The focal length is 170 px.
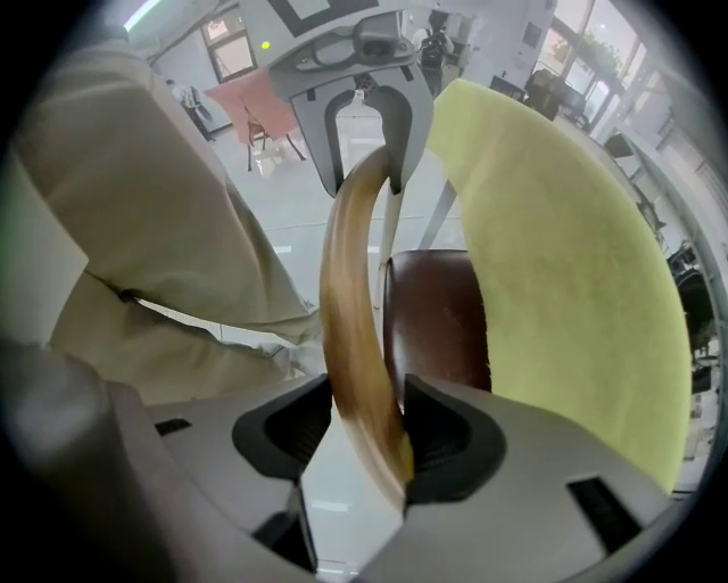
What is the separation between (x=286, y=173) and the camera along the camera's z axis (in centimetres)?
130.7

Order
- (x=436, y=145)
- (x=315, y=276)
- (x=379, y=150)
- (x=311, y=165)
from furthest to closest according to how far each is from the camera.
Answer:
(x=311, y=165), (x=315, y=276), (x=436, y=145), (x=379, y=150)

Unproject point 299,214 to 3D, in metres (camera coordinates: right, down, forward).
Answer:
(-0.472, -0.541, 1.106)

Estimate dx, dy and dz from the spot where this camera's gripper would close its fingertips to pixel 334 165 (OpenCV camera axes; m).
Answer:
(-0.021, -0.162, 0.022)

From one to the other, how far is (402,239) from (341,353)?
102.8cm

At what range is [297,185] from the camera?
123.7 cm

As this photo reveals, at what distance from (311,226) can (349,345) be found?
1135 millimetres

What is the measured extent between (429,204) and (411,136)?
1238 millimetres

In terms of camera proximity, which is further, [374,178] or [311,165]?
[311,165]

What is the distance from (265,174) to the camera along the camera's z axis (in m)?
1.312

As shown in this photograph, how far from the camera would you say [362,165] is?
0.135m

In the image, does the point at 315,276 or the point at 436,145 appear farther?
the point at 315,276

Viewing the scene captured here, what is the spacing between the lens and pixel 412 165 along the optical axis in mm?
137

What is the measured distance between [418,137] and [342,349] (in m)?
0.179

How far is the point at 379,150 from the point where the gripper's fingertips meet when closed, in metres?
0.194

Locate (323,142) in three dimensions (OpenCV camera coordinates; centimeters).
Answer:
(-3.5, -11.9, 11.0)

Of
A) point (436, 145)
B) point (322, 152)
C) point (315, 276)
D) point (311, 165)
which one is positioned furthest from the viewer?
point (311, 165)

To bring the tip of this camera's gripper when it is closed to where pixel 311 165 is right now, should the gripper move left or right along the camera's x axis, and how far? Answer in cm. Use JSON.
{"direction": "left", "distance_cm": 51.1}

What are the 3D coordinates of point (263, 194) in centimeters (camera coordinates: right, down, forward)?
(-86.9, -81.9, 120.5)

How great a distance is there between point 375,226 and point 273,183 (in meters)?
1.035

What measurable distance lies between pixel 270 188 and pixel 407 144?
1595 millimetres

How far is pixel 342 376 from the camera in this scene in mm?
91

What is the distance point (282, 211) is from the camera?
1124mm

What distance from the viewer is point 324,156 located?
12.0 centimetres

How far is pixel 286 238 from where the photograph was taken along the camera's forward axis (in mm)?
1030
